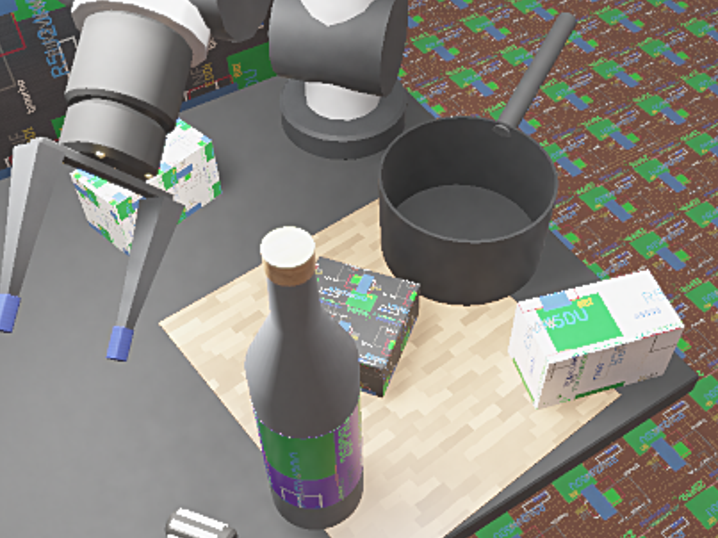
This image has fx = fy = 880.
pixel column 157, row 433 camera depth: 0.771 m
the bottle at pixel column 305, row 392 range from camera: 0.559 m
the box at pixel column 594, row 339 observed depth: 0.729 m
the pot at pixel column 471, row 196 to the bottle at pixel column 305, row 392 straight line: 0.437 m
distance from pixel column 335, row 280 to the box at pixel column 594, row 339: 0.238 m
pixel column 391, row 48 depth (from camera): 0.917 m
